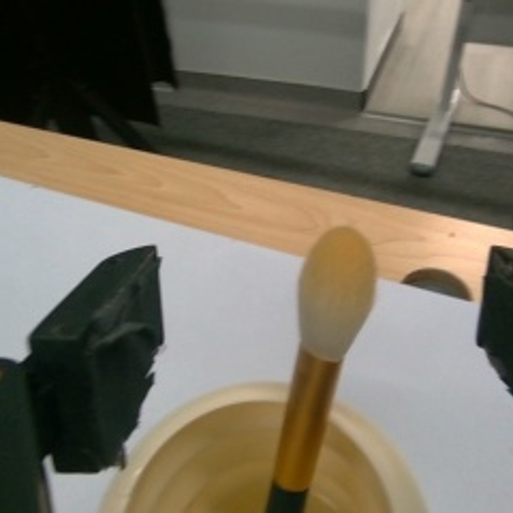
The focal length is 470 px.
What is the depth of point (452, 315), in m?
0.291
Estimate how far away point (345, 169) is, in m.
1.414
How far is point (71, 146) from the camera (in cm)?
48.8
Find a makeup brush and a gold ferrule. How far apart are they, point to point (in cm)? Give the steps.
Makeup brush: at (338, 268), depth ≈ 11.8 cm
Gold ferrule: at (317, 372), depth ≈ 12.6 cm
Offset across the image ≈ 2.9 cm
Depth offset = 12.6 - 11.8 = 0.8 cm
Total distance = sqrt(offset across the image^2 + depth offset^2) = sqrt(2.9^2 + 0.8^2) = 3.0 cm
